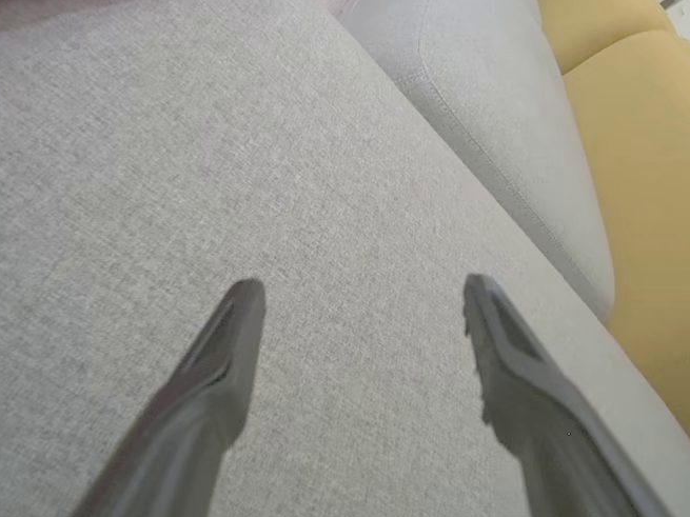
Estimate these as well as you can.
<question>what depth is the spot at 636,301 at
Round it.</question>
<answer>86 cm from the camera.</answer>
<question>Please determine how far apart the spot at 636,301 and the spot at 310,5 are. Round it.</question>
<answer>Just about 77 cm.</answer>
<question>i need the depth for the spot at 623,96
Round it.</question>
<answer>The camera is 129 cm from the spot at 623,96.</answer>
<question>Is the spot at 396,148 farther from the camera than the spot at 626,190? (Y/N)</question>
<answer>N</answer>
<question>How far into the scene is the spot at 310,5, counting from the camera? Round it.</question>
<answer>The spot at 310,5 sits about 36 cm away.</answer>
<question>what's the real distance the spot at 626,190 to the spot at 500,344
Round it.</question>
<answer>About 113 cm.</answer>
